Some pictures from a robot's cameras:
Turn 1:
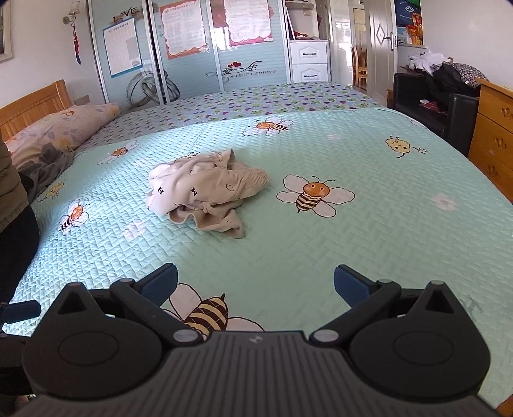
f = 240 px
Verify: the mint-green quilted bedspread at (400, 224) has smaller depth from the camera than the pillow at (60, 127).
yes
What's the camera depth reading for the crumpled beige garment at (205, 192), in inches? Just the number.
14.4
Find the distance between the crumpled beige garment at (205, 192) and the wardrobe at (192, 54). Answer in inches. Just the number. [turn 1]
91.8
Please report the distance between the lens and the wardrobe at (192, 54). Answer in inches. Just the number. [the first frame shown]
79.2
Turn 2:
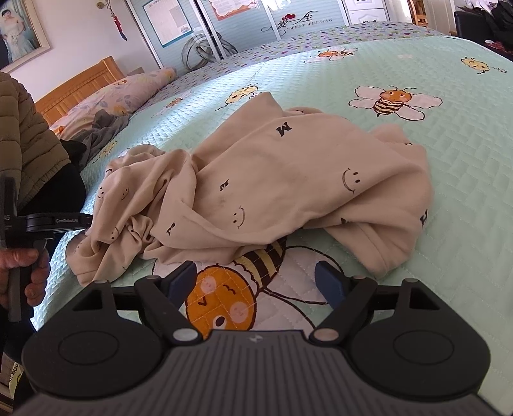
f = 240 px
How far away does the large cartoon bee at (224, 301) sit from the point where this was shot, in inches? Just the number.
6.4
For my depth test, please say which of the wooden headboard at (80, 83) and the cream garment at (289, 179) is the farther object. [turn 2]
wooden headboard
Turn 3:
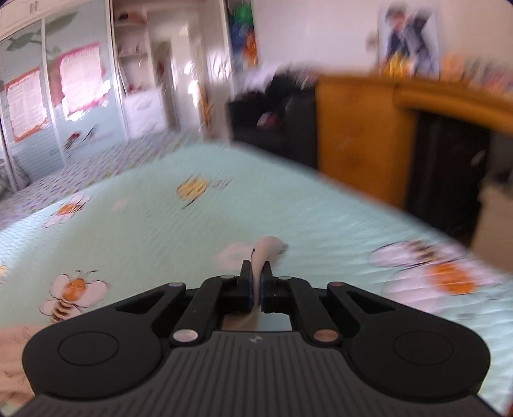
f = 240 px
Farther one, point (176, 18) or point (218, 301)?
point (176, 18)
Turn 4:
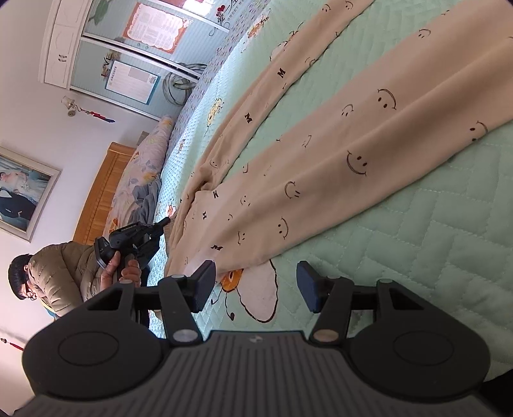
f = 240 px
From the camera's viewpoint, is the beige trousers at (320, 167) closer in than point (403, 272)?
no
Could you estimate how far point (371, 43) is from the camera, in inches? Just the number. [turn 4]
6.0
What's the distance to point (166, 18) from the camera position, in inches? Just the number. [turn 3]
84.3
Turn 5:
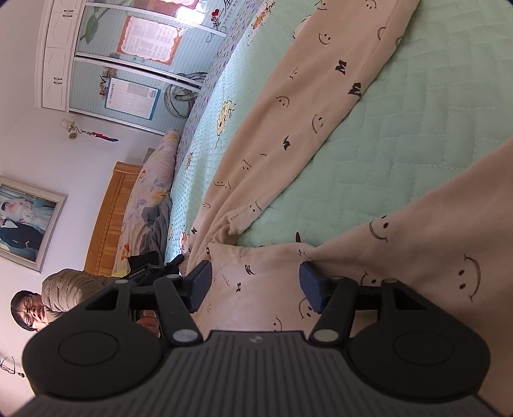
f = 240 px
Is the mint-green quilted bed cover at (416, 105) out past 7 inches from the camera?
no
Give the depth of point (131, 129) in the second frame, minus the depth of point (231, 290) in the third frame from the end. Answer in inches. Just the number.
27.7
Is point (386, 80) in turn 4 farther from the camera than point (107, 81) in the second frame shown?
no
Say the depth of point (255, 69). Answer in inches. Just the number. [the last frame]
13.4
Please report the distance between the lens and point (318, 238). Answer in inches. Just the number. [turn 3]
11.1
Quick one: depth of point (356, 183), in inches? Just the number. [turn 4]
5.0
